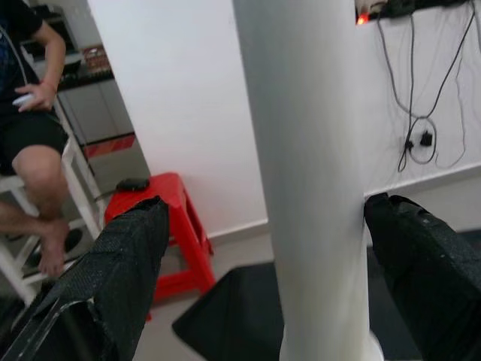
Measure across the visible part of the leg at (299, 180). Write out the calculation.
Real span ≈ 3.2 cm
Endpoints: (262, 185), (360, 174)
Span in the image = √((360 - 262)² + (185 - 174)²) = 99 px
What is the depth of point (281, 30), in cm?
7.7
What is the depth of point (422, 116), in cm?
123.1
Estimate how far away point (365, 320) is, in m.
0.113
